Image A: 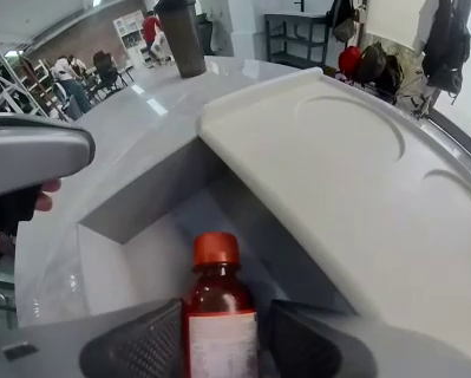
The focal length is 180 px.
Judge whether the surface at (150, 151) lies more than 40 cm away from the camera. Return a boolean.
False

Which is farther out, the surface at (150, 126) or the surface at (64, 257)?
The surface at (150, 126).

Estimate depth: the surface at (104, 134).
30.5 cm.

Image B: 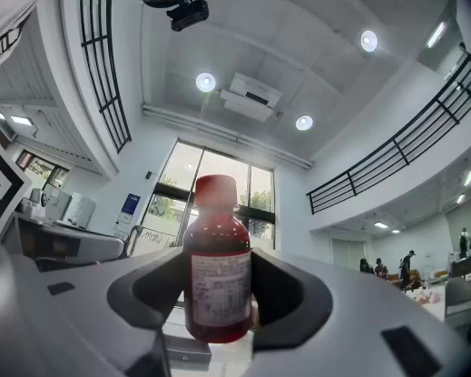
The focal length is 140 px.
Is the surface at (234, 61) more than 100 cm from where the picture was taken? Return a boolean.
True

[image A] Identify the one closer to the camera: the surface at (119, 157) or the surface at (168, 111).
The surface at (119, 157).

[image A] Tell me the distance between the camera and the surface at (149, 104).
34.3 cm.

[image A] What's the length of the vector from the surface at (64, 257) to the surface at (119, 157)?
16.0 cm.

